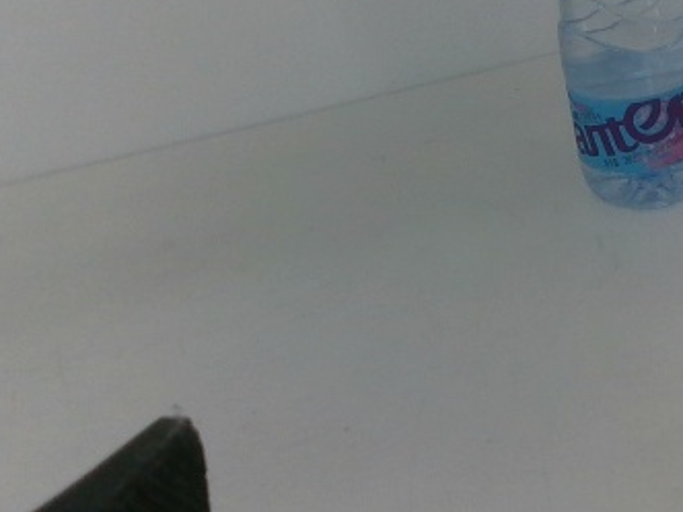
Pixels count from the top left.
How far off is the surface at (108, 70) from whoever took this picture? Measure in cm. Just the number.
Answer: 61.9
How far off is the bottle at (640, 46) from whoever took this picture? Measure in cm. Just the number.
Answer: 38.4
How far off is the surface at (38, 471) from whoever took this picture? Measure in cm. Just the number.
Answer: 39.2
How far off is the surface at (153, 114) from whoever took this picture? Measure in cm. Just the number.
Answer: 63.6
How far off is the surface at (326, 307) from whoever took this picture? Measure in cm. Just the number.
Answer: 43.6
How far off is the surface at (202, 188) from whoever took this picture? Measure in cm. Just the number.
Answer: 57.9
